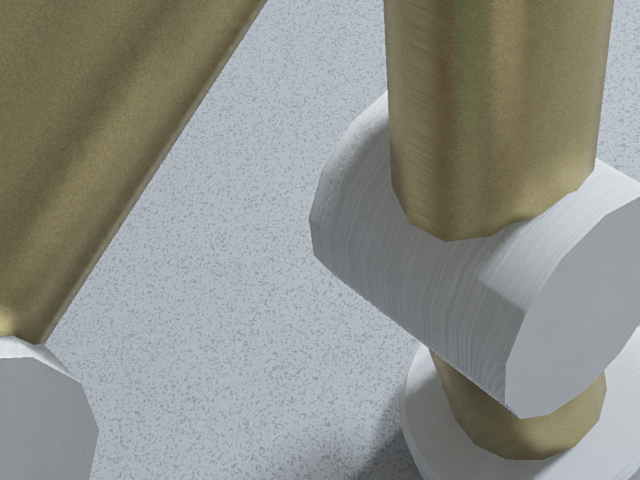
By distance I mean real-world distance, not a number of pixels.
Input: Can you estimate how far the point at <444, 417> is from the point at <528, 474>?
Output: 5.2cm.
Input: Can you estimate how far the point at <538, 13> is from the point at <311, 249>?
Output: 37.1cm.
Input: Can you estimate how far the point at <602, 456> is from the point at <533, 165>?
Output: 20.7cm.
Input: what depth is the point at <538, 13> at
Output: 35.4cm.
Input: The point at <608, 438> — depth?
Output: 55.2cm.
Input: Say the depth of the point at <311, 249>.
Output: 70.9cm.
